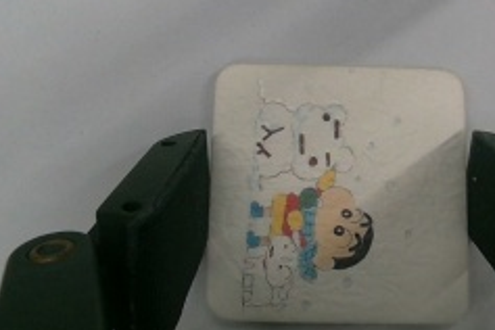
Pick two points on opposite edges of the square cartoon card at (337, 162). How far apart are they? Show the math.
Actual size ≈ 5.8 cm
Edges: (337, 67), (337, 322)
Size in pixels = 322 - 67 = 255 px
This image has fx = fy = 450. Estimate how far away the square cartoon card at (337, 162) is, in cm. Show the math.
Distance from the camera = focal length · actual size / size in pixels = 450 · 5.8 / 255 = 10.2 cm
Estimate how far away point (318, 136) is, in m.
0.104
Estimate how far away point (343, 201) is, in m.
0.103
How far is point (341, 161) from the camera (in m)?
0.103
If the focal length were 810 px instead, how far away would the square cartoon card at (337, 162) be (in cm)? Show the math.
Distance from the camera = focal length · actual size / size in pixels = 810 · 5.8 / 255 = 18.4 cm
